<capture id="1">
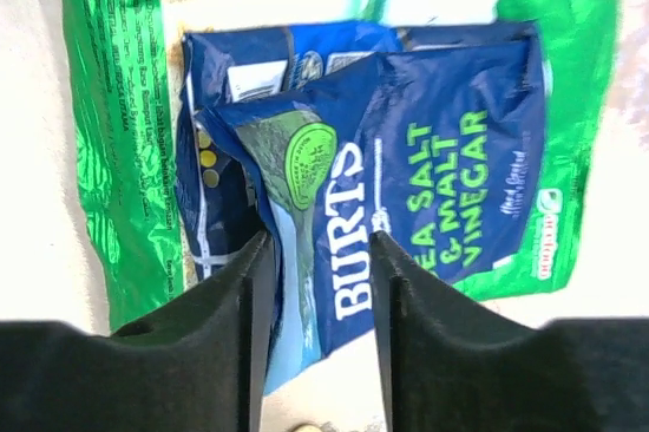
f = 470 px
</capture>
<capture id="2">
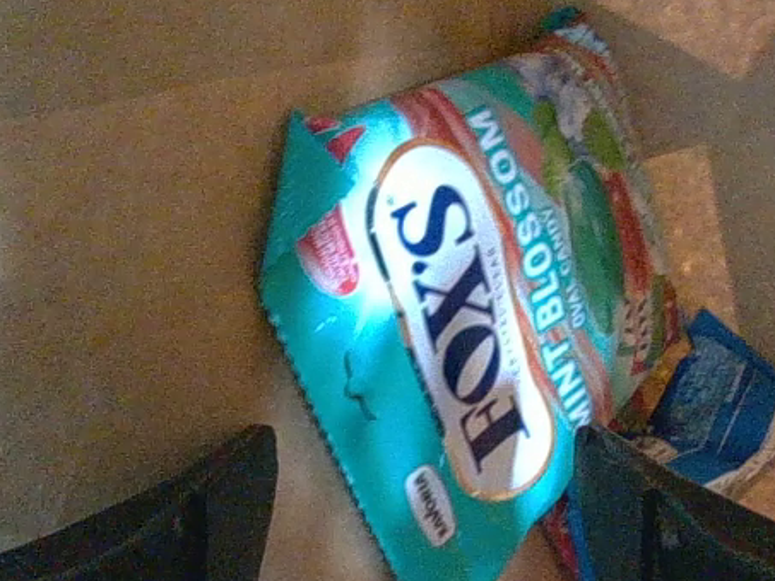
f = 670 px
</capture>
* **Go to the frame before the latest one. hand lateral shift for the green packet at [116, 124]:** left by 2.7 inches
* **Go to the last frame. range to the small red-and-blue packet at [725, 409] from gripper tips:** 5.5 inches
